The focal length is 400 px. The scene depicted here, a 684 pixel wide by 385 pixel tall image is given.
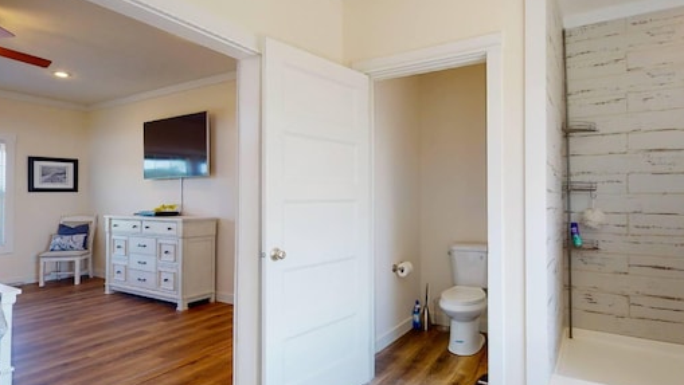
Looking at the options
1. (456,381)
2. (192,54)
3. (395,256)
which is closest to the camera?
(456,381)

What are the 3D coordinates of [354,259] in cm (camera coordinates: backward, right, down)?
(-238, 8, 40)

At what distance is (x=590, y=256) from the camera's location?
9.18ft

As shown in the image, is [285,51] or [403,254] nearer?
[285,51]

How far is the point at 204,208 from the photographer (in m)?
4.79

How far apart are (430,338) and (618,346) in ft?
4.39

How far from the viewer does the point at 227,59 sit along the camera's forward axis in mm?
4002

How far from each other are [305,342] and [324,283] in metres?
0.32

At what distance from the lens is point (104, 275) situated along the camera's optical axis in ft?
19.6

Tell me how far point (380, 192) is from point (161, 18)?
185cm

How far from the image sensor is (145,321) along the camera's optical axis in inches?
155

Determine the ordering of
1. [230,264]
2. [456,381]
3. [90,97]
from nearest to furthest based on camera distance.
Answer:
[456,381], [230,264], [90,97]

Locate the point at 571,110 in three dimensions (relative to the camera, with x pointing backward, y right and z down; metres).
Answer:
(-2.85, 1.72, -0.61)

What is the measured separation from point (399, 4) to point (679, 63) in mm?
1909

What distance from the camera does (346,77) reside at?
92.0 inches

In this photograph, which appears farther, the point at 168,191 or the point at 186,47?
the point at 168,191

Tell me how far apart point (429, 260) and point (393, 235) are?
1.92 feet

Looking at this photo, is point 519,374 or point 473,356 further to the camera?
point 473,356

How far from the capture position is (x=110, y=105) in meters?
5.88

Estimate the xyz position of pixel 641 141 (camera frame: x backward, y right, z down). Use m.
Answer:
(-2.60, 2.08, -0.35)

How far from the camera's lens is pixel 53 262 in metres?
5.72

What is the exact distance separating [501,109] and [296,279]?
54.3 inches

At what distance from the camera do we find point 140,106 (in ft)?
18.0
